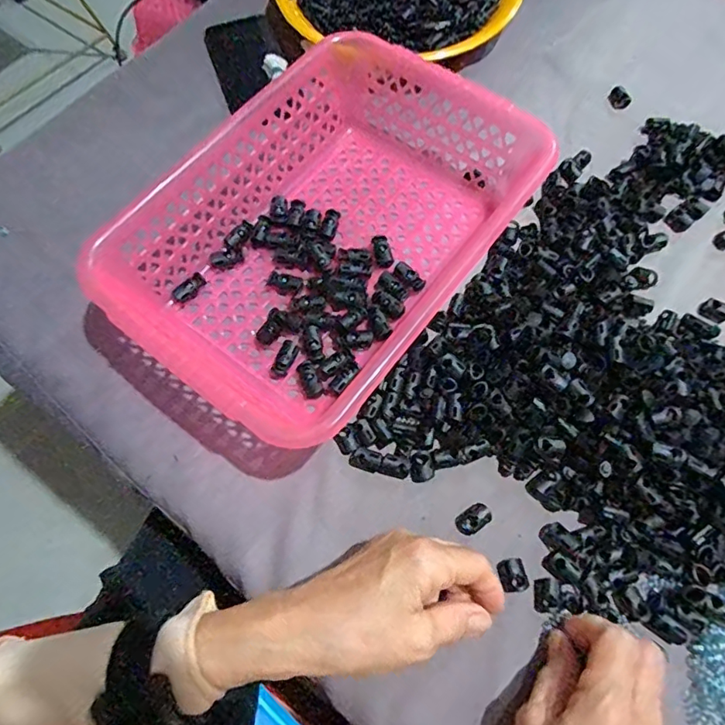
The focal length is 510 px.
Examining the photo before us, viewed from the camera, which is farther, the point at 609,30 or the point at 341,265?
the point at 609,30

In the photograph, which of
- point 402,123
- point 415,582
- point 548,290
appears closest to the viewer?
point 415,582

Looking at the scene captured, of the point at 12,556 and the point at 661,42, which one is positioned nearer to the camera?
the point at 661,42

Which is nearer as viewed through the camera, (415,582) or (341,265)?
(415,582)

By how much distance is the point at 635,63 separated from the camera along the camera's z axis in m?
0.51

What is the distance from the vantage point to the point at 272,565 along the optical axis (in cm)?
32.9

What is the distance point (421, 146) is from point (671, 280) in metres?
0.23

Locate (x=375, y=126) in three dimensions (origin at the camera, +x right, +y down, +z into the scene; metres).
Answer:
(0.012, -0.216, 0.463)

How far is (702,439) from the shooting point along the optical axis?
0.33 m

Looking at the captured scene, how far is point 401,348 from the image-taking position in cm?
30.9

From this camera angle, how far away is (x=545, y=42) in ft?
1.69

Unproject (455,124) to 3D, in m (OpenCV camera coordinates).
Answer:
(0.076, -0.195, 0.414)

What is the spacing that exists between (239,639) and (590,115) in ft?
1.68

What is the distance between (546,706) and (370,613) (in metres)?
0.11

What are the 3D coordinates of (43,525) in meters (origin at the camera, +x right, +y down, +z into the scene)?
(-0.643, 0.329, 1.021)

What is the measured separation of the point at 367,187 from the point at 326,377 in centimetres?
18.7

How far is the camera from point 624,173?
1.444 feet

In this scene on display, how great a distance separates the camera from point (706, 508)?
0.32 metres

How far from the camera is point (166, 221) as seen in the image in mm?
371

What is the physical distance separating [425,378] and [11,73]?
1340mm

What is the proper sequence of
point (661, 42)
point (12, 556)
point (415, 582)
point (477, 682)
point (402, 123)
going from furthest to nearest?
1. point (12, 556)
2. point (661, 42)
3. point (402, 123)
4. point (477, 682)
5. point (415, 582)

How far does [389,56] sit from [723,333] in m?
0.34

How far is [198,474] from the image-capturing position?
35.0 cm
